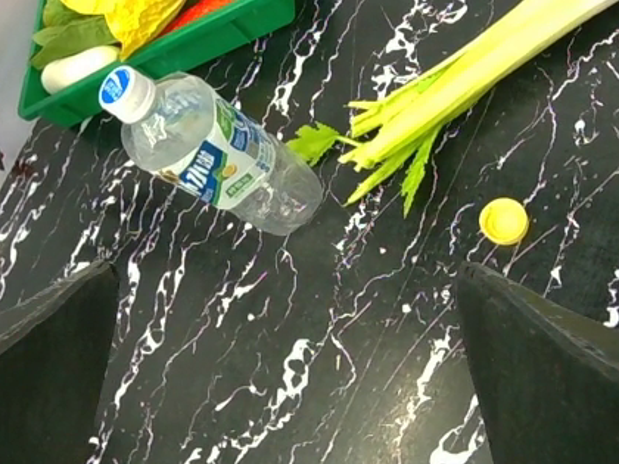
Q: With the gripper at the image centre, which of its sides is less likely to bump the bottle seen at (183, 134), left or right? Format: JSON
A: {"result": "right"}
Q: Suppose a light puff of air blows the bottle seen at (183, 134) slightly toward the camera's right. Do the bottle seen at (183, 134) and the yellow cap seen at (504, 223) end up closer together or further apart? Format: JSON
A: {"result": "closer together"}
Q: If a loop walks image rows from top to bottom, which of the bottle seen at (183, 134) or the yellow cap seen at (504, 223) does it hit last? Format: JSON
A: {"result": "the yellow cap"}
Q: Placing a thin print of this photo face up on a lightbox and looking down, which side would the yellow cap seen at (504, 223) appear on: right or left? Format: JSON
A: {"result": "right"}
